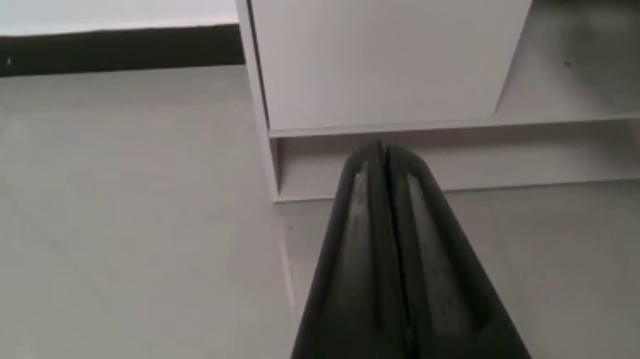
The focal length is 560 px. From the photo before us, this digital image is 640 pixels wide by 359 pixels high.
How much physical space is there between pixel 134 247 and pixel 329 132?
0.248 metres

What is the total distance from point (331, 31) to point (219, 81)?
325 mm

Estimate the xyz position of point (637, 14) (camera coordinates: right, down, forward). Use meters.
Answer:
(0.341, -0.178, 0.592)

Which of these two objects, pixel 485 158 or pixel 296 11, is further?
pixel 485 158

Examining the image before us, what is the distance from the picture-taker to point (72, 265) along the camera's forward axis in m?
0.589

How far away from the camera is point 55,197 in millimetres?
635

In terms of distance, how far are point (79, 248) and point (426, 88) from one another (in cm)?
39.6

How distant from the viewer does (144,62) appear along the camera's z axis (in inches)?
28.57

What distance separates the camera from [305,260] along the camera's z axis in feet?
1.949

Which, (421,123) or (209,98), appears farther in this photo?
(209,98)

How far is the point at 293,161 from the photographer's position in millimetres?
640

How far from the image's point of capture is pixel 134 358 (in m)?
0.536

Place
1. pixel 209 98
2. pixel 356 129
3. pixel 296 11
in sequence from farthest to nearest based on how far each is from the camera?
pixel 209 98 > pixel 356 129 > pixel 296 11

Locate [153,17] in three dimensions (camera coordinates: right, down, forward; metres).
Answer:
(-0.201, -0.195, 0.682)

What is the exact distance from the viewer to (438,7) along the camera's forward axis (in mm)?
422

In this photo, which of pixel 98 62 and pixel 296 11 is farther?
pixel 98 62

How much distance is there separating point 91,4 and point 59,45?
0.245ft

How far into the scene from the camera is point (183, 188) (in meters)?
0.641

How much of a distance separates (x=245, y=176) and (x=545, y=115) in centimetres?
32.9

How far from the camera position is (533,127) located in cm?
66.9

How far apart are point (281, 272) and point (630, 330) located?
35.4cm

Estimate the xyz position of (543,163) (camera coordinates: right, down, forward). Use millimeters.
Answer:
(261, -19, 649)

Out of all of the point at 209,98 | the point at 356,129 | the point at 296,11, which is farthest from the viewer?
the point at 209,98
